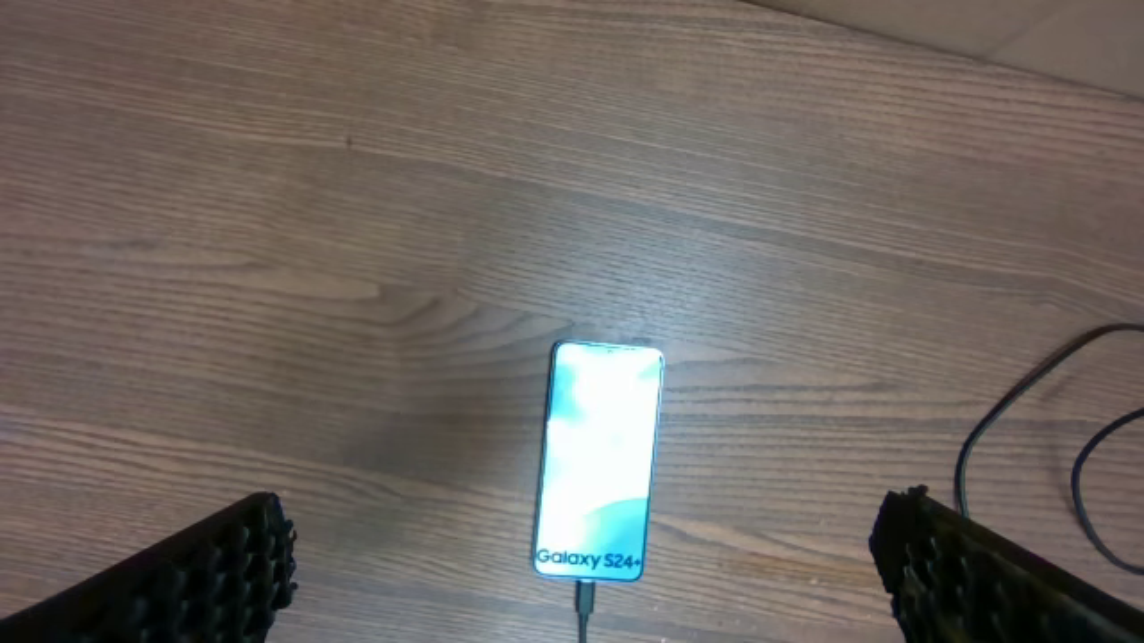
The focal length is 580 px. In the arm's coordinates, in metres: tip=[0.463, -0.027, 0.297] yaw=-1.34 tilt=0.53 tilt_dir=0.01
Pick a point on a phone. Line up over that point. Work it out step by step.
Phone: pixel (605, 383)
Where the gripper would land: (517, 397)
Error right in the picture ≈ 0.058 m
Error up in the picture ≈ 0.010 m
Picture right, in the arm's axes = (cos(yaw), sin(yaw)) = (cos(-1.34), sin(-1.34)) = (0.229, -0.973)
Picture up, in the arm's axes = (-sin(yaw), cos(yaw)) = (0.973, 0.229)
Move = error right * picture right + error up * picture up = 0.058 * (0.229, -0.973) + 0.010 * (0.973, 0.229) = (0.023, -0.054) m
New position = tip + move = (0.463, -0.027) + (0.023, -0.054) = (0.486, -0.081) m
Distance to move = sqrt(0.023^2 + (-0.054)^2) = 0.059 m
Lined up to begin with (within 0.02 m)? 0.059 >= 0.02, so no
